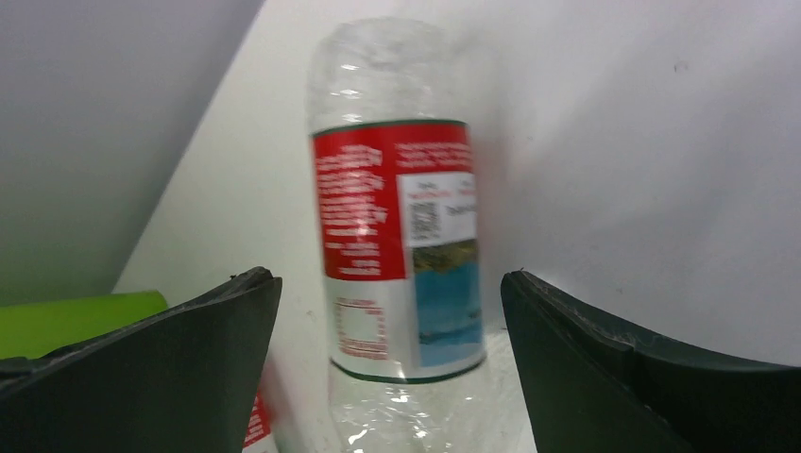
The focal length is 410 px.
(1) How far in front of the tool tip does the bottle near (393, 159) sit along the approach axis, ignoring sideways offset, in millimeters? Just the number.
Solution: 14
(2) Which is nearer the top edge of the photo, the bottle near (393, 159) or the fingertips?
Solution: the bottle near (393, 159)
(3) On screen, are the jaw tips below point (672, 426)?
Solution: no
